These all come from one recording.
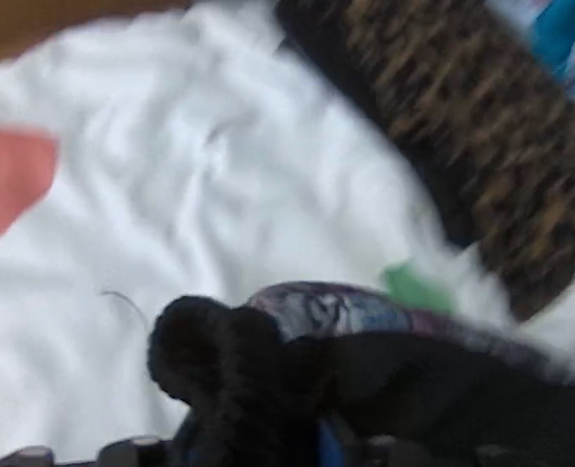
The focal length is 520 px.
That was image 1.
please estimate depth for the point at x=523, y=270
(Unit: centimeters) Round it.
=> 28 centimetres
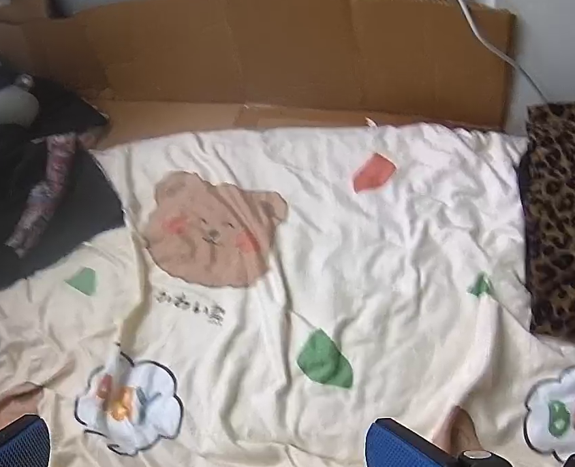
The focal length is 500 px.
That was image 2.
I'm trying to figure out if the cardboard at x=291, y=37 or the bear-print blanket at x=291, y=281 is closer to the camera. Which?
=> the bear-print blanket
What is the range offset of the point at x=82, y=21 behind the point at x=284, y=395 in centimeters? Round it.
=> 31 centimetres
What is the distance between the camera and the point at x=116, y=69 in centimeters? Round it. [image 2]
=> 92 centimetres
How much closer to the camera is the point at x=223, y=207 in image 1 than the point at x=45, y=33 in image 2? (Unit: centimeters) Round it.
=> 58 centimetres
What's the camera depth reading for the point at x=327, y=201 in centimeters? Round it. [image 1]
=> 29 centimetres
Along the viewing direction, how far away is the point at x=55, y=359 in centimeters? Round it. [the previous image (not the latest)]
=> 20 centimetres
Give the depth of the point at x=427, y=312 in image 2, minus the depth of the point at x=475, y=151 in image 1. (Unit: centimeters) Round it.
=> 30 centimetres
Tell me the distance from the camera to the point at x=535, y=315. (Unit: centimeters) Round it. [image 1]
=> 28 centimetres
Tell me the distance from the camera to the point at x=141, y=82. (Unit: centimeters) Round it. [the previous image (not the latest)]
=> 30 centimetres
